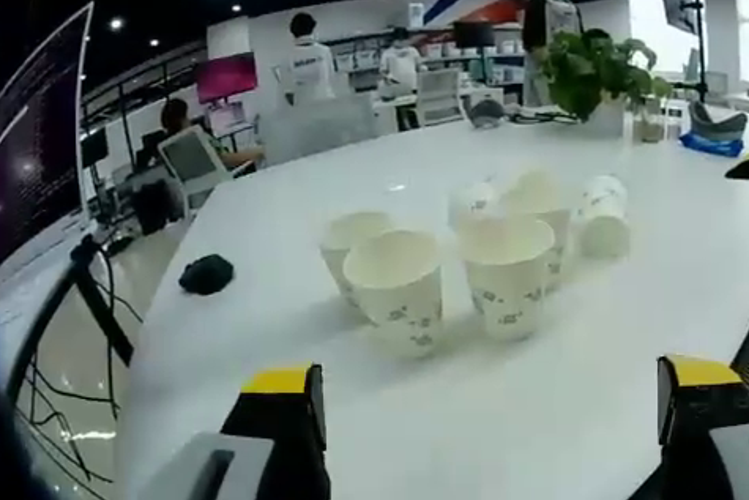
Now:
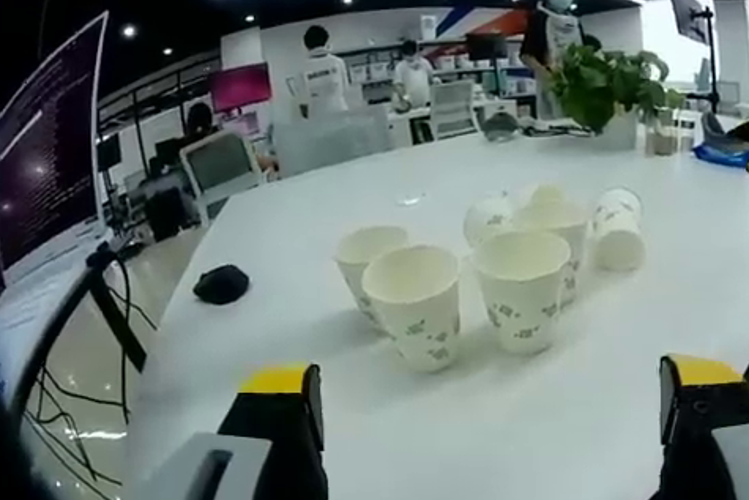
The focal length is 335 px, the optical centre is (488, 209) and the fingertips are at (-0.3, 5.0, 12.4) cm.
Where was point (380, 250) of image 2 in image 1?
[363, 235]
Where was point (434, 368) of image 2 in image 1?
[418, 354]
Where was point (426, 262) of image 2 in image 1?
[409, 247]
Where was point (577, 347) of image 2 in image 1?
[563, 333]
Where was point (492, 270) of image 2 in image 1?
[476, 255]
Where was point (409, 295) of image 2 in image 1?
[391, 281]
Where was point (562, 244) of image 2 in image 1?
[546, 230]
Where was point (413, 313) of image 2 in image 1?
[395, 298]
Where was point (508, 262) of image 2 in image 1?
[492, 247]
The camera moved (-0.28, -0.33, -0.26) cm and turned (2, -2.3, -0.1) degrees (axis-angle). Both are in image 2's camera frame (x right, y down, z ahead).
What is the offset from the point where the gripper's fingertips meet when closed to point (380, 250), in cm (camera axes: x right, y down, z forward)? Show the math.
In image 1: (363, 235)
Lens distortion: small
Without the rotation = (363, 235) rotated by (-2, 2.3, 0.1) degrees = (378, 246)
Disparity in y = 246 - 250 = -4 px, too small to triangulate
Depth by eye: about 29.3 cm
Right of the camera: about -9.9 cm
Down from the camera: about 3.7 cm
From the fingertips = (right, down, depth) - fingertips = (-9.9, 3.7, 29.3) - (-0.3, 5.0, 12.4) = (-9.6, -1.3, 16.9) cm
Would the fingertips close on that exact spot? no
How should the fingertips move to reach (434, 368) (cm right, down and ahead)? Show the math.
In image 1: (418, 354)
Lens distortion: too large to triangulate
Depth by eye: about 24.2 cm
Right of the camera: about -4.3 cm
Down from the camera: about 12.6 cm
From the fingertips = (right, down, depth) - fingertips = (-4.3, 12.6, 24.2) - (-0.3, 5.0, 12.4) = (-4.0, 7.6, 11.8) cm
Would the fingertips close on that exact spot? no
